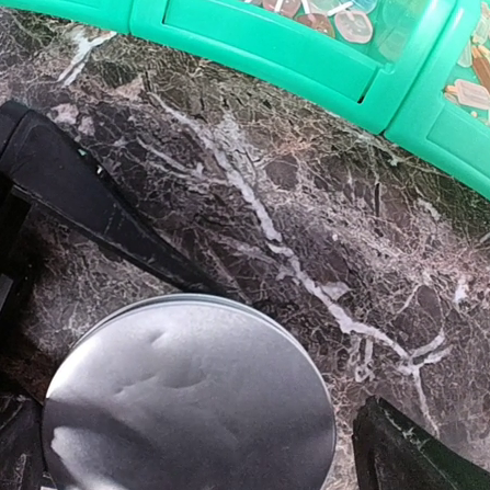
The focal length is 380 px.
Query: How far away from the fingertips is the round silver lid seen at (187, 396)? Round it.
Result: Around 1 centimetre to the round silver lid seen at (187, 396).
